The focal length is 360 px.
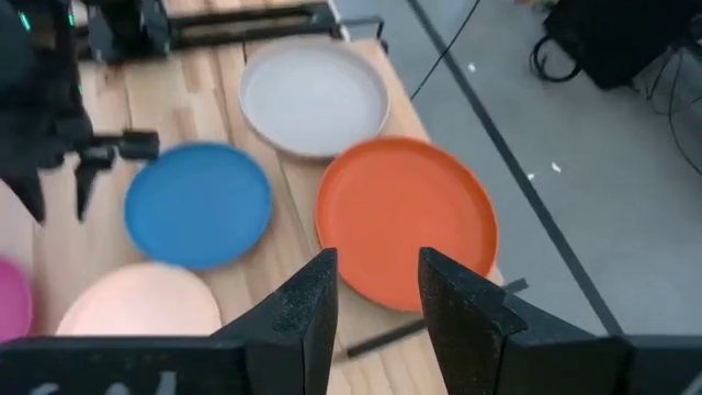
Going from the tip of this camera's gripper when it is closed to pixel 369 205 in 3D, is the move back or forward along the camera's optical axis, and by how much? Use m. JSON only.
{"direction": "forward", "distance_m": 0.303}

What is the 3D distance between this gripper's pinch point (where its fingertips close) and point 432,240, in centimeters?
31.1

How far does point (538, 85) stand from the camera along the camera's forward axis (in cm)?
208.3

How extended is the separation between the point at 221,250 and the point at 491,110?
1812mm

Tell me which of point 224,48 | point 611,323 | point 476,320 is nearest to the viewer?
point 476,320

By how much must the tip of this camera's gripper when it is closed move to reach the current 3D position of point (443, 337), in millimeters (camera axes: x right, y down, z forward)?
(12, 15, -25)

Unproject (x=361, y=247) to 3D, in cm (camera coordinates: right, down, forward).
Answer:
(1.5, 5.3, 38.8)

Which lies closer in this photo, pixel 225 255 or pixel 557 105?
pixel 225 255

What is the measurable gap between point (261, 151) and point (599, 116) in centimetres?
220.6

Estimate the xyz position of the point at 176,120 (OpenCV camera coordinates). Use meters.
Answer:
(-0.287, -0.132, 0.590)

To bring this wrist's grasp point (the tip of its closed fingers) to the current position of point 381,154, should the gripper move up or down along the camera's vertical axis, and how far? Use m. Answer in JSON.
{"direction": "up", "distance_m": 0.073}

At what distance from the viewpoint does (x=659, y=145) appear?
79.62 inches

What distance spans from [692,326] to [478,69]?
159.9 cm

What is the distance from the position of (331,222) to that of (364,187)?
0.200 ft

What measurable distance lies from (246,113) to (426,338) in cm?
38.7

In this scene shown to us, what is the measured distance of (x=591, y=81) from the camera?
217.4cm

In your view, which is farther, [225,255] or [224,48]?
[224,48]

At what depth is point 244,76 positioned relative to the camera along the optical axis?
443 millimetres

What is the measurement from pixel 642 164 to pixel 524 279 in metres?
1.107

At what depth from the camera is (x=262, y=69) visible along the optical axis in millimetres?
469

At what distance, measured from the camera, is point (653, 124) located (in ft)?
6.870

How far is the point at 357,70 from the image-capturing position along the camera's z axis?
1.660 ft

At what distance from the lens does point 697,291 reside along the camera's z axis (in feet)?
5.345

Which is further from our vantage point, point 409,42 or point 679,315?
point 409,42

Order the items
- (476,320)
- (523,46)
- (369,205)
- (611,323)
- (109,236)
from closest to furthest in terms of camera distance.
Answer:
(476,320) < (369,205) < (109,236) < (611,323) < (523,46)

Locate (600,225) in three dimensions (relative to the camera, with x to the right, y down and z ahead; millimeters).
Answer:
(1229, 129, 1704)

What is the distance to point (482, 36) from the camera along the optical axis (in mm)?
2199
